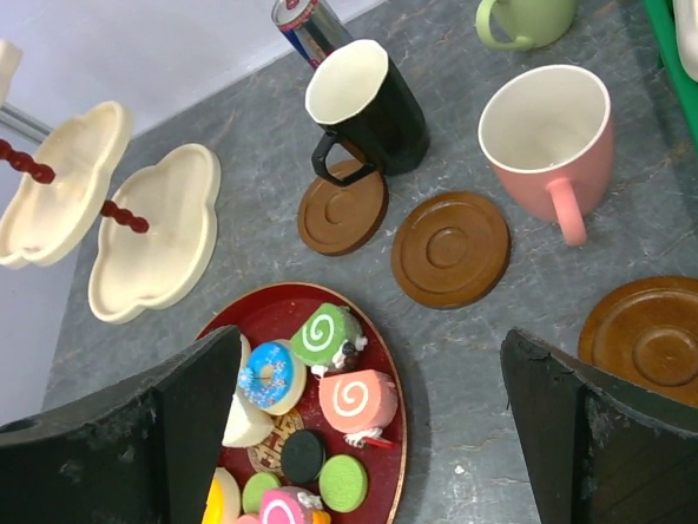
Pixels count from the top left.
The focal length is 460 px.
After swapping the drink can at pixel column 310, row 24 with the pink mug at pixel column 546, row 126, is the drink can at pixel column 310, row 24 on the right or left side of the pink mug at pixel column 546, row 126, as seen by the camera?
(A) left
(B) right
B
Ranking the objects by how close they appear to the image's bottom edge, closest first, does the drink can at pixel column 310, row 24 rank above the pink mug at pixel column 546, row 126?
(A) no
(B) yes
A
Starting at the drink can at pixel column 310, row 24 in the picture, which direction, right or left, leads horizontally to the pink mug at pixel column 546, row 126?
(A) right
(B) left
A
